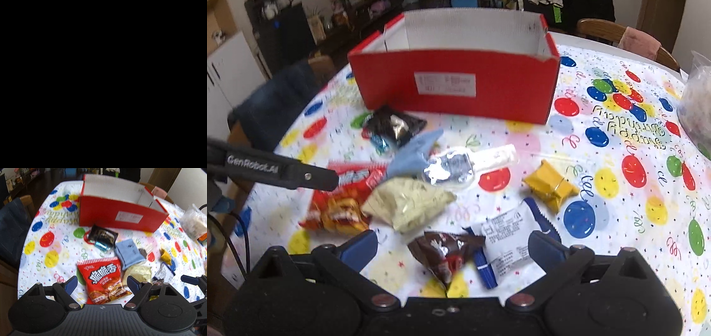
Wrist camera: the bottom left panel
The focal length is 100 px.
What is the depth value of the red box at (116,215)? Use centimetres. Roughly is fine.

25

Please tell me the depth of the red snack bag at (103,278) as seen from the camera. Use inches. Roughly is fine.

8

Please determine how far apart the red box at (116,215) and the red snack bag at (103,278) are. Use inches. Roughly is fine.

7

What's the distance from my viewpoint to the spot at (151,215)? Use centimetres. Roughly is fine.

25

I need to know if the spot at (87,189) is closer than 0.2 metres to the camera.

no

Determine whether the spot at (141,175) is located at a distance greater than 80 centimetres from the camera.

yes

